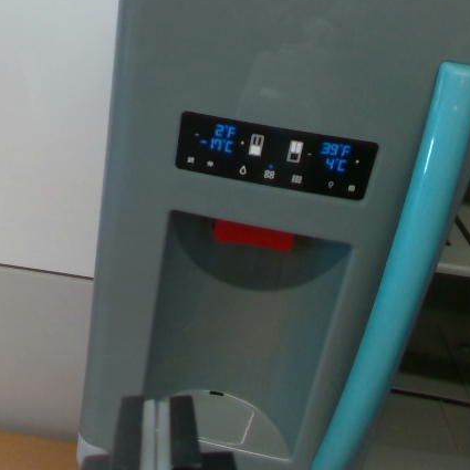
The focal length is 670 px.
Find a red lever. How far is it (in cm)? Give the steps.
Position in the image: (251, 235)
Opposite edges: (213, 230), (293, 241)
Apparent size = √((293 − 213)² + (241 − 230)²) = 81 px
Real size ≈ 3.9 cm
Depth = focal length × real size / apparent size = 670 × 3.9 / 81 = 32.3 cm
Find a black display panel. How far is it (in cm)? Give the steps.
Position in the image: (278, 154)
Opposite edges: (178, 141), (369, 172)
Apparent size = √((369 − 178)² + (172 − 141)²) = 193 px
Real size ≈ 8.2 cm
Depth = focal length × real size / apparent size = 670 × 8.2 / 193 = 28.5 cm
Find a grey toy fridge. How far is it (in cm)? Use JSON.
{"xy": [288, 61], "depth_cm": 27.1}
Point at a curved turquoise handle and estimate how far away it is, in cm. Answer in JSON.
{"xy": [416, 271], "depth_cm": 28.8}
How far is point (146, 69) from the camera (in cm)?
27.8
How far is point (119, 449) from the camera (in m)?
0.12
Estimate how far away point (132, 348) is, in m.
0.35
